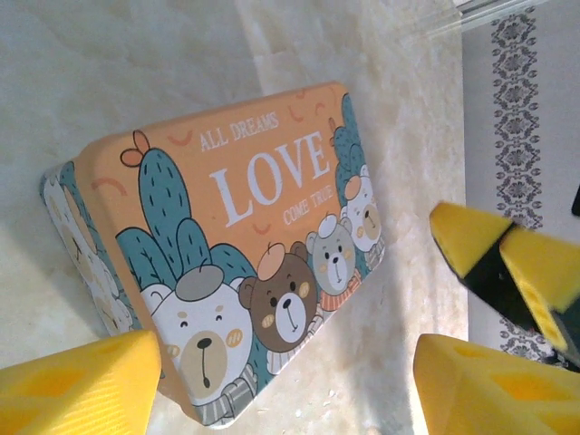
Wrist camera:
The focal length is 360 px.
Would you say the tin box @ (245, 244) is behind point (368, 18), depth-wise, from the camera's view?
No
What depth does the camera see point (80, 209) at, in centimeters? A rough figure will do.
About 14 centimeters
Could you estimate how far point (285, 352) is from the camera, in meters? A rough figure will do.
About 0.18 meters
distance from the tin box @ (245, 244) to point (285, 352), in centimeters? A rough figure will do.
About 6 centimeters
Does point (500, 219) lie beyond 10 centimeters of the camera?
Yes
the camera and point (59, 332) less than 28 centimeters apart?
Yes
